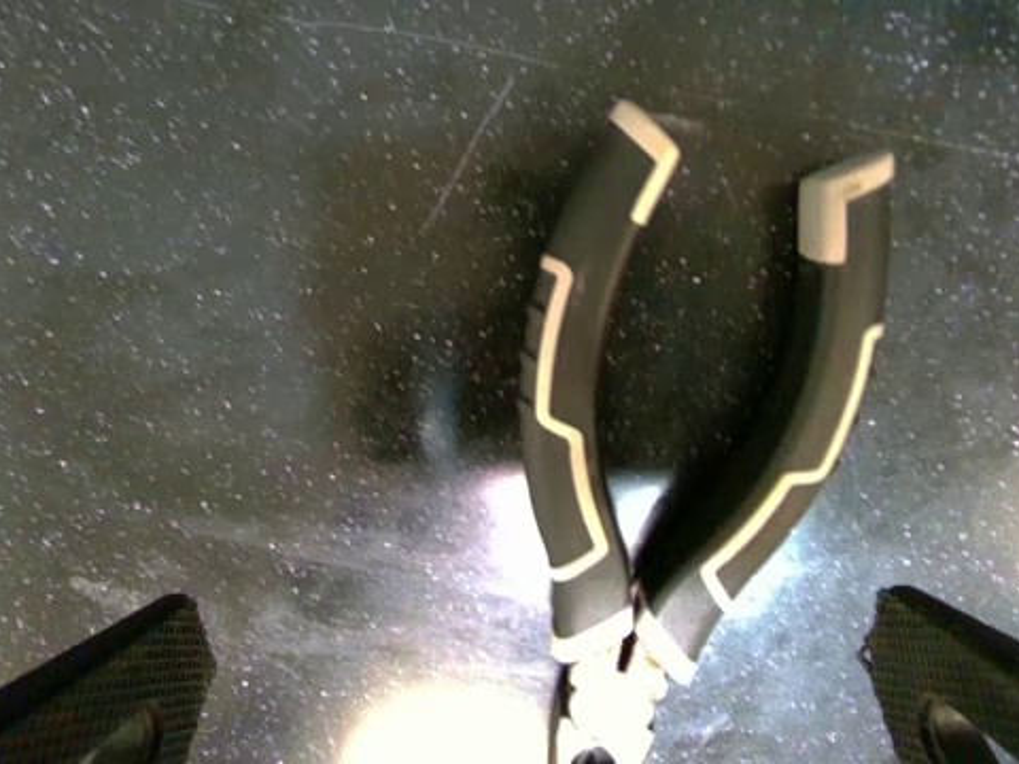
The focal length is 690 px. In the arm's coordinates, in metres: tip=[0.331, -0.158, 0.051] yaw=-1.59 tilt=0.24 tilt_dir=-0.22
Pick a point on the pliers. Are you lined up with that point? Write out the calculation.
Pliers: pixel (637, 614)
Spot straight below the gripper: (527, 518)
Gap right in the image ≈ 0.020 m
Gap up in the image ≈ -0.013 m
Image right, in the arm's axes = (cos(yaw), sin(yaw)) = (cos(-1.59), sin(-1.59)) = (-0.019, -1.000)
Image up, in the arm's axes = (-sin(yaw), cos(yaw)) = (1.000, -0.019)
Move = gap right × image right + gap up × image up = 0.020 × (-0.019, -1.000) + (-0.013) × (1.000, -0.019) = (-0.013, -0.020) m
Goal = tip + move = (0.331, -0.158) + (-0.013, -0.020) = (0.318, -0.178) m
Length of the move = √((-0.013)² + (-0.020)²) = 0.024 m
Lined up (within 0.02 m)? 0.024 ≥ 0.02, so no
